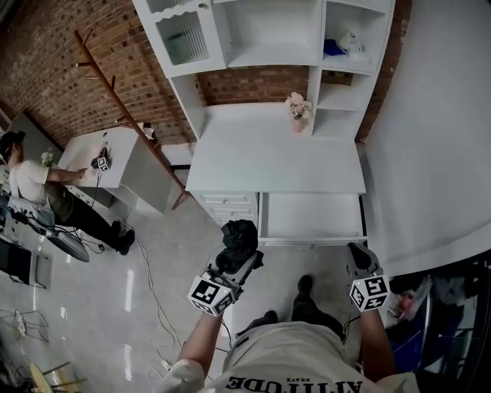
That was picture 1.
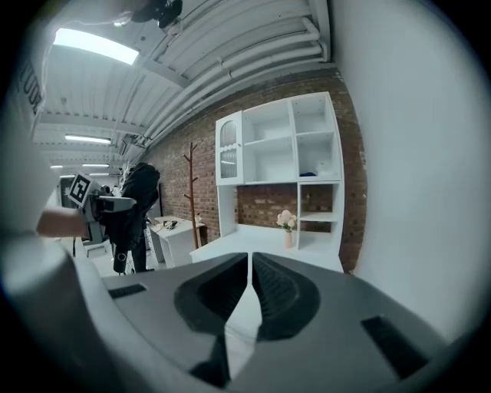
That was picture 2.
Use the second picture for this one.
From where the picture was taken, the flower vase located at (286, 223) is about 76.1 centimeters away.
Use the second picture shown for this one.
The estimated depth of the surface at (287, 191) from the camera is 107.3 centimeters.
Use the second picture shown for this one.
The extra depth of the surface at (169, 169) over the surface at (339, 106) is 133.2 centimeters.
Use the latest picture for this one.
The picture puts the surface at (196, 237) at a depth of 114.7 centimeters.
